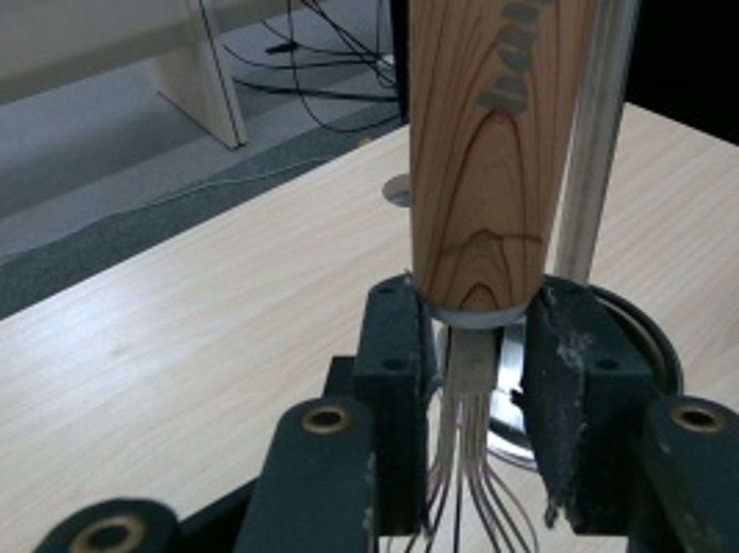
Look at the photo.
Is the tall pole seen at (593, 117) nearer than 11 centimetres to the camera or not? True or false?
false

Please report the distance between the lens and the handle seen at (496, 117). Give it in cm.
around 7.6 centimetres

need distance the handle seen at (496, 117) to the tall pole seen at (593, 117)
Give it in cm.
around 18.7 centimetres

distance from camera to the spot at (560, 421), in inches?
around 3.2 inches

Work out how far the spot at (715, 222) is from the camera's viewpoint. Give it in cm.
around 44.1 centimetres

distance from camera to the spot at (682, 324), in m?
around 0.372 metres

